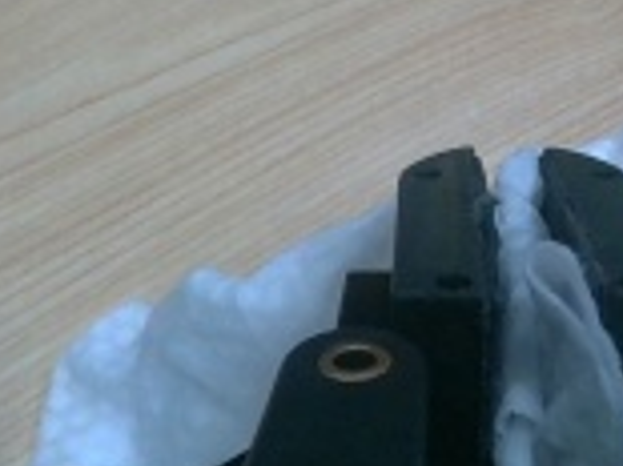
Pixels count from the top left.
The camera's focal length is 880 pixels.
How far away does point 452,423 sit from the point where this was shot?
8.1 centimeters

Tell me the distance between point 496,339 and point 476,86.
9.6 centimeters

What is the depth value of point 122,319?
13.9 centimeters

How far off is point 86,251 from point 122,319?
2.2 centimeters

